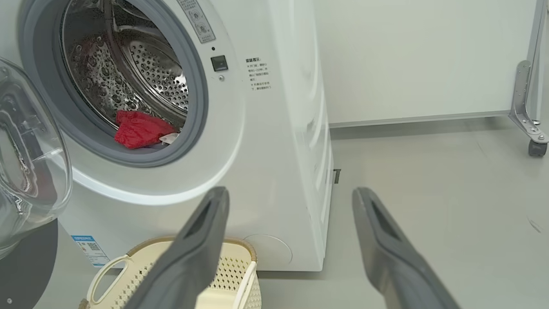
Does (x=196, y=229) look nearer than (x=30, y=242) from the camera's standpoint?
Yes

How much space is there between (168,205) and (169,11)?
1.072 feet

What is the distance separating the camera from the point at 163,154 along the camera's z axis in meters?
0.55

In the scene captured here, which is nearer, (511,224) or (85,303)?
(85,303)

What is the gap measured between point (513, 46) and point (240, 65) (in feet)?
2.76

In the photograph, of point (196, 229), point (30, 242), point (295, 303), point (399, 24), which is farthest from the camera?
point (399, 24)

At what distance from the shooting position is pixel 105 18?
0.72 m

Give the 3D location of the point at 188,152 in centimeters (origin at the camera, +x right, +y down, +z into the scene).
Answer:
(-14.7, -0.2, 54.1)

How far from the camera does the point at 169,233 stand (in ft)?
2.04

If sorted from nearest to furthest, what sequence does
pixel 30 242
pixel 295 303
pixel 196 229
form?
1. pixel 196 229
2. pixel 30 242
3. pixel 295 303

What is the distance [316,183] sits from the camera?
0.61 meters

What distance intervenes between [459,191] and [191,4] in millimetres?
725

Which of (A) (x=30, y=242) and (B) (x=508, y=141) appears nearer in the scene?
(A) (x=30, y=242)

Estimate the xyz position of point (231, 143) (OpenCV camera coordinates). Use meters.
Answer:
(-0.069, -0.017, 0.510)

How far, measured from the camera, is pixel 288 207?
1.757 feet

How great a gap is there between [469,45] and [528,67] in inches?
7.13

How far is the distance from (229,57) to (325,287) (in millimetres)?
450

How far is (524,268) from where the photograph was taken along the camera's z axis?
0.54 metres

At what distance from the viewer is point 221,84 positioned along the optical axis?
18.67 inches

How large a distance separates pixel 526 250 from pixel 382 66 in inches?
24.53

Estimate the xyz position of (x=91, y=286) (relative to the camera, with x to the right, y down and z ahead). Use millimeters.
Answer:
(-314, 226, 512)

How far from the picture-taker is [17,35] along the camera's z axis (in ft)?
1.64

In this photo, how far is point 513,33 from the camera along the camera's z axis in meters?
0.86
